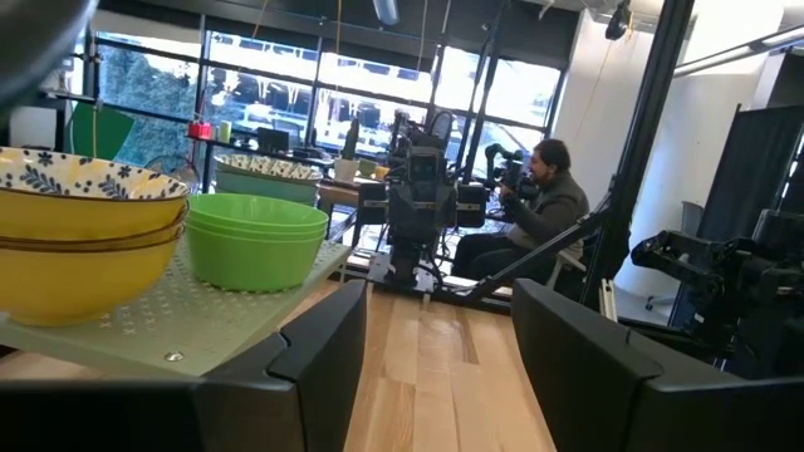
> Could you estimate how far the plain bright green round bowl at (196,221) is from the fingertips of the gripper (mm)? Use a full sentence.
The Euclidean distance from the gripper fingertips to the plain bright green round bowl at (196,221) is 250 millimeters.
> How far does the hand need to go straight ahead to be even with the lemon-patterned bowl at (79,182) (mm)? Use a full sentence.
Measured along the approach axis, the fingertips are short of the lemon-patterned bowl at (79,182) by 168 millimeters.
> Does the lemon-patterned bowl at (79,182) appear on the left or right relative to the tool tip? Use a full sentence.
To bring the tool in line with the lemon-patterned bowl at (79,182), nudge it left.
